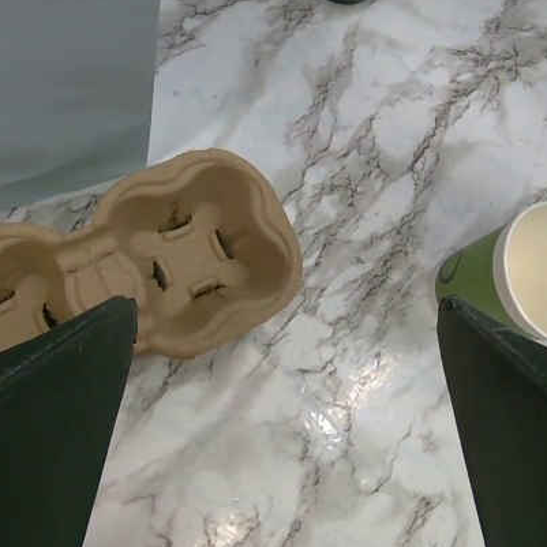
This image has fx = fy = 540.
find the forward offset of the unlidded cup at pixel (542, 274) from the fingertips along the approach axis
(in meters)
0.111
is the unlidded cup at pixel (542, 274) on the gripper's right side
yes
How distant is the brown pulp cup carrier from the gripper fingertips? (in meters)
0.199
